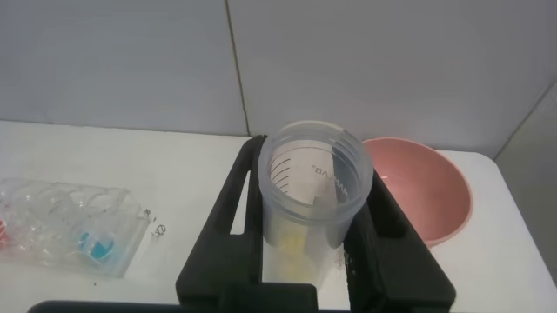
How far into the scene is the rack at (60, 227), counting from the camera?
approximately 0.338 meters
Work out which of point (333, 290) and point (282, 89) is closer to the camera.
point (333, 290)
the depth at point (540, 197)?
approximately 0.424 meters
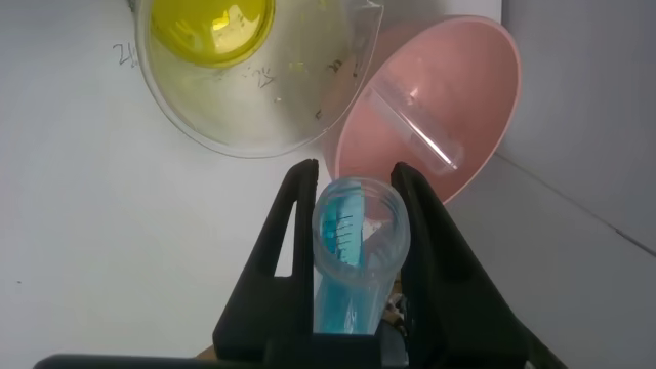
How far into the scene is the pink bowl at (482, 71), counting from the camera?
approximately 0.239 meters
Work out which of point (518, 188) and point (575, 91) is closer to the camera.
point (575, 91)
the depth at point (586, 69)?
approximately 0.249 meters
